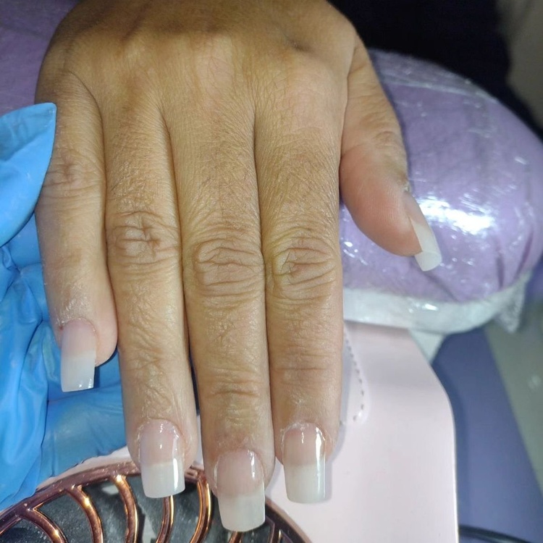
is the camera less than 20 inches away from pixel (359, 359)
yes
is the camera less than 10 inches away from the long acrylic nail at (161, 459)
yes
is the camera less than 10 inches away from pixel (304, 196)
yes
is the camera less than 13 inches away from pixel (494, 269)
yes
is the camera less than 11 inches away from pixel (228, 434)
yes
